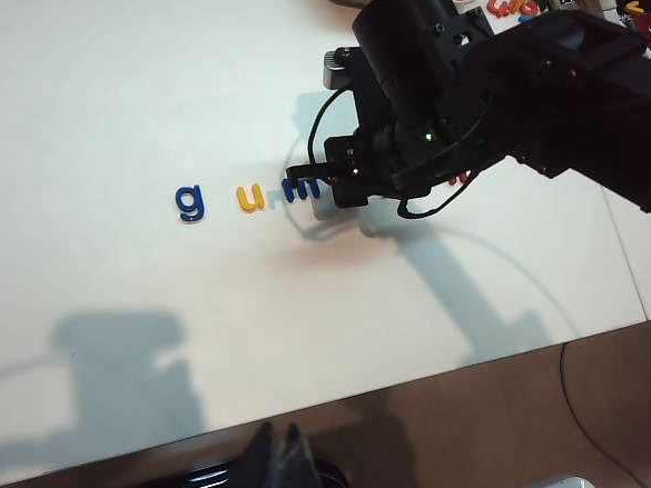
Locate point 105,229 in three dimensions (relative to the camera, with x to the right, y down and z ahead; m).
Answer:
(-0.188, -0.012, 0.433)

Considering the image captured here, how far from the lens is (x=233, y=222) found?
463mm

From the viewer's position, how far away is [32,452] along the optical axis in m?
0.379

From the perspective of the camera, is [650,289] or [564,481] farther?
[650,289]

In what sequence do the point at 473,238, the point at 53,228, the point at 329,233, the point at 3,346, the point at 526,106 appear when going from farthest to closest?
the point at 473,238
the point at 329,233
the point at 53,228
the point at 3,346
the point at 526,106

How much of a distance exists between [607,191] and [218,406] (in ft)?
1.598

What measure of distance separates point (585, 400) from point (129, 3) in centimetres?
136.2

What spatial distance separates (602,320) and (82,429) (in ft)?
1.661

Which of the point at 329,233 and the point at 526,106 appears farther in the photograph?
the point at 329,233

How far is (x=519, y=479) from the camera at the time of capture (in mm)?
1225

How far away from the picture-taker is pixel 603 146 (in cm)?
22.0

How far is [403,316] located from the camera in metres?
0.482

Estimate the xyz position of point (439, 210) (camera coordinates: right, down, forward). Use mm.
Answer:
(107, -31, 475)

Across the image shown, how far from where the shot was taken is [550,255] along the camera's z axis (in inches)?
21.40

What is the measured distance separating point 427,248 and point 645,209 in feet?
0.958

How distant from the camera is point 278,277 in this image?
1.513ft

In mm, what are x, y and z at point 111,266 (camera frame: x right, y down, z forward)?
(-179, 19, 427)

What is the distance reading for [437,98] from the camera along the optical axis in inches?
11.28

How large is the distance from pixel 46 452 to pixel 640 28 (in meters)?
0.812

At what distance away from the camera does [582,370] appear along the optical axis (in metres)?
1.342

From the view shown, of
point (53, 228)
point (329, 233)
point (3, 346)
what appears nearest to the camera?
point (3, 346)

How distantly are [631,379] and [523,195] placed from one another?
3.630 ft

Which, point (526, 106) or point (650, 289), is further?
point (650, 289)
